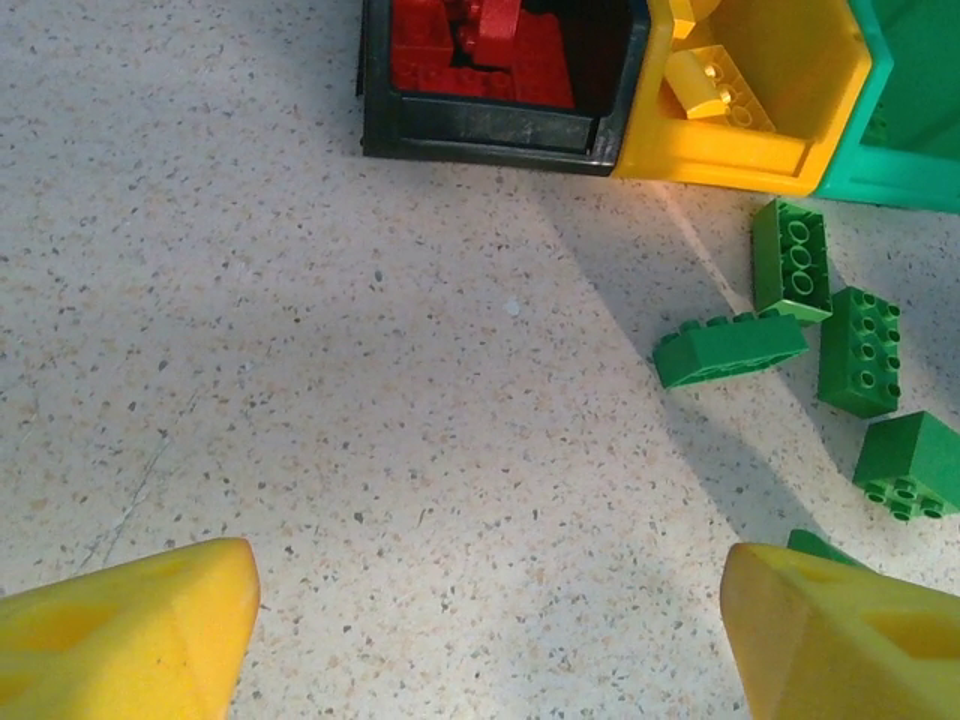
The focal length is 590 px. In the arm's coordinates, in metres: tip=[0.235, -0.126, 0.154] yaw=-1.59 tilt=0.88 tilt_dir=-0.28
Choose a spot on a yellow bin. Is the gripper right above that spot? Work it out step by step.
Yellow bin: pixel (752, 83)
Where the gripper would land: (378, 579)
Gap right in the image ≈ 0.199 m
Gap up in the image ≈ 0.278 m
Image right, in the arm's axes = (cos(yaw), sin(yaw)) = (cos(-1.59), sin(-1.59)) = (-0.019, -1.000)
Image up, in the arm's axes = (-sin(yaw), cos(yaw)) = (1.000, -0.019)
Move = gap right * image right + gap up * image up = 0.199 * (-0.019, -1.000) + 0.278 * (1.000, -0.019) = (0.274, -0.204) m
Goal = tip + move = (0.235, -0.126) + (0.274, -0.204) = (0.509, -0.330) m
Length of the move = sqrt(0.274^2 + (-0.204)^2) = 0.342 m
Lined up (within 0.02 m)? 0.342 >= 0.02, so no
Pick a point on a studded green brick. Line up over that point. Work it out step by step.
Studded green brick: pixel (908, 465)
Where the gripper would land: (378, 579)
Gap right in the image ≈ 0.238 m
Gap up in the image ≈ 0.051 m
Image right, in the arm's axes = (cos(yaw), sin(yaw)) = (cos(-1.59), sin(-1.59)) = (-0.019, -1.000)
Image up, in the arm's axes = (-sin(yaw), cos(yaw)) = (1.000, -0.019)
Move = gap right * image right + gap up * image up = 0.238 * (-0.019, -1.000) + 0.051 * (1.000, -0.019) = (0.046, -0.239) m
Goal = tip + move = (0.235, -0.126) + (0.046, -0.239) = (0.281, -0.365) m
Length of the move = sqrt(0.046^2 + (-0.239)^2) = 0.243 m
Lined up to begin with (within 0.02 m)? 0.243 >= 0.02, so no
